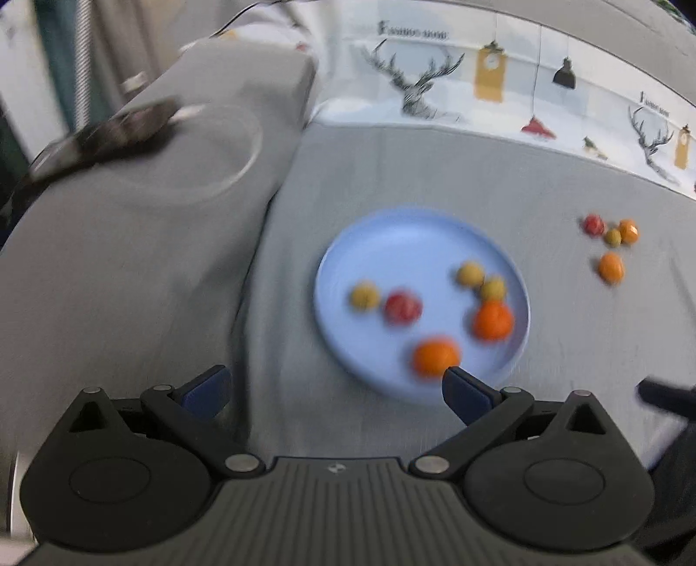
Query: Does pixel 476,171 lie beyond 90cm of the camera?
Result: no
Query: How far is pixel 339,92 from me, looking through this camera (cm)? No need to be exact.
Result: The camera is 52cm from pixel 339,92.
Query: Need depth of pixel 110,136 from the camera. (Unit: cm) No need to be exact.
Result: That's 18cm.
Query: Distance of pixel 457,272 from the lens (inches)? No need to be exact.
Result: Estimated at 12in.
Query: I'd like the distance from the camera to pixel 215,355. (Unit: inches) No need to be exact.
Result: About 8in.
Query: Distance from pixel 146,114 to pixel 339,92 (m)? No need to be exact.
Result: I get 0.42m.
